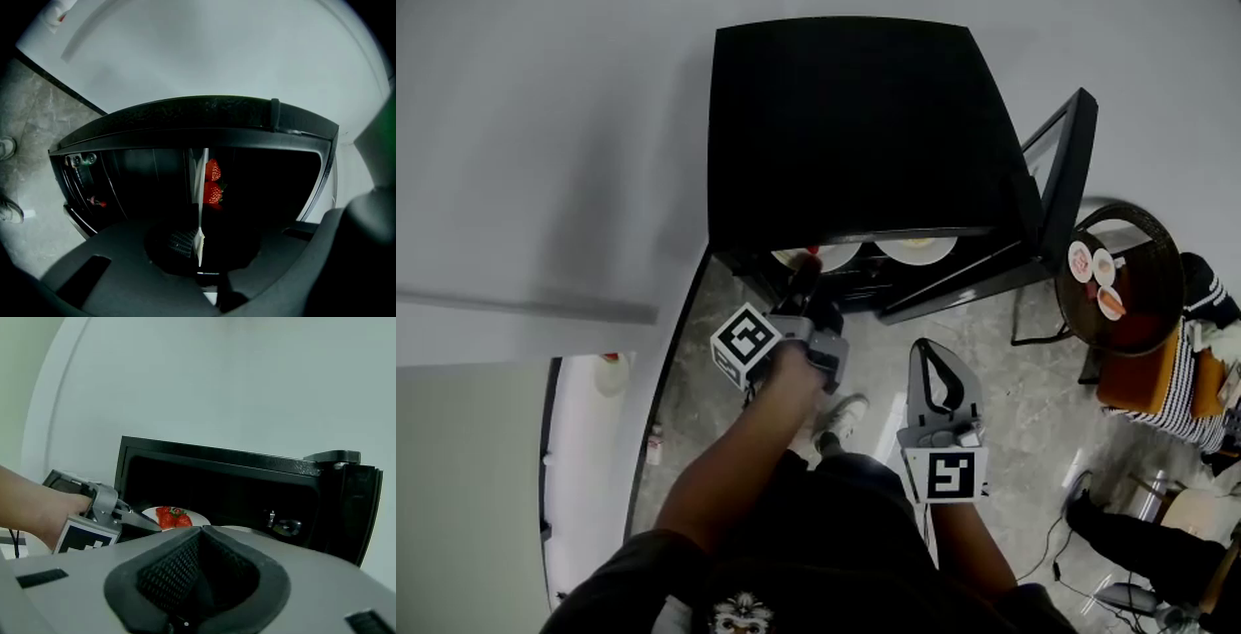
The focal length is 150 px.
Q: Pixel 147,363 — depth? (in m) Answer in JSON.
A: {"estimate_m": 0.594}
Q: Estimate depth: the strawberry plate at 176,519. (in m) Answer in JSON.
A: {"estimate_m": 0.298}
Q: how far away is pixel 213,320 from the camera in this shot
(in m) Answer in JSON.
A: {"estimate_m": 0.758}
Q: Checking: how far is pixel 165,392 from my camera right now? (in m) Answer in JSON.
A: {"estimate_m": 0.694}
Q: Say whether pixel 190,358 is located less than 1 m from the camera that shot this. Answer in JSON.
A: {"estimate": true}
